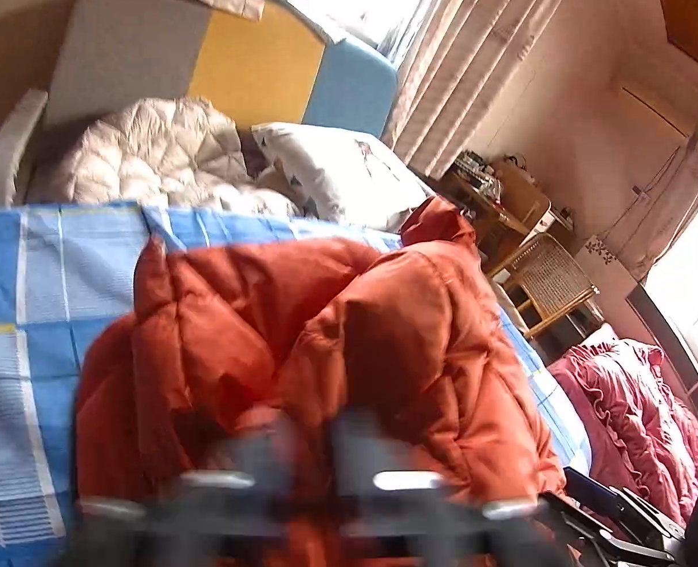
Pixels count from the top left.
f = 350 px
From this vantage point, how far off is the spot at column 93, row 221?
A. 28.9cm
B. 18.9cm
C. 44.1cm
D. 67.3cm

A

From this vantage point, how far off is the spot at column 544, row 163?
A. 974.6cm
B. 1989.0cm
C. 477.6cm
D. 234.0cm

D

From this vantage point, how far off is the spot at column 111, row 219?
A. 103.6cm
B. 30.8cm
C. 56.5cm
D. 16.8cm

B

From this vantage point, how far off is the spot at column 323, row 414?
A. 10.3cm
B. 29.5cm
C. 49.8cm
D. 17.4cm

A

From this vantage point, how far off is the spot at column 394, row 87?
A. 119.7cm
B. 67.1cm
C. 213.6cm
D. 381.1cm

A

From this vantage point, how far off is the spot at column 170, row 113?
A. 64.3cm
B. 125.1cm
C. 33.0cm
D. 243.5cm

A

